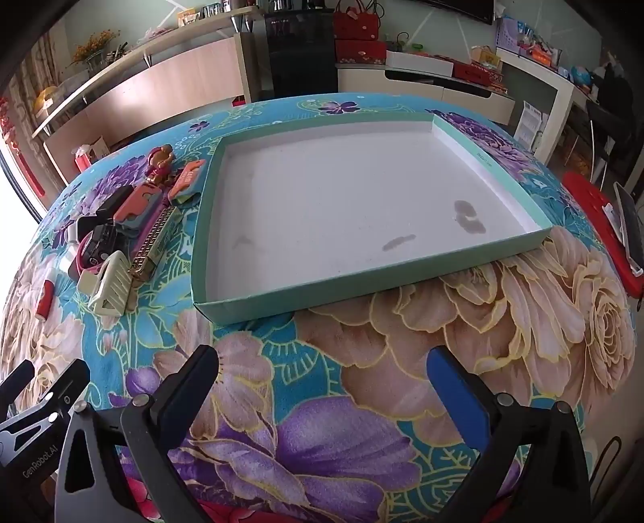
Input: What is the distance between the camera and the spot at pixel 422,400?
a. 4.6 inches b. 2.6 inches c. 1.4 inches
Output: a.
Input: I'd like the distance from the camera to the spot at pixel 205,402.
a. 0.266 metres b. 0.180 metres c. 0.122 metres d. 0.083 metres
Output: c.
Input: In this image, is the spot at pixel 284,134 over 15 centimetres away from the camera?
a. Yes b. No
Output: a.
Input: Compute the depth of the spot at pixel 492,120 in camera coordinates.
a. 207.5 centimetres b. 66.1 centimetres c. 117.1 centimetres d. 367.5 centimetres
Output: c.
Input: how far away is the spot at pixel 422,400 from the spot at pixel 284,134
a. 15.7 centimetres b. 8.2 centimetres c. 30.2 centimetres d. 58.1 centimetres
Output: c.
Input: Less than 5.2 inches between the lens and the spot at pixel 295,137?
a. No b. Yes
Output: a.
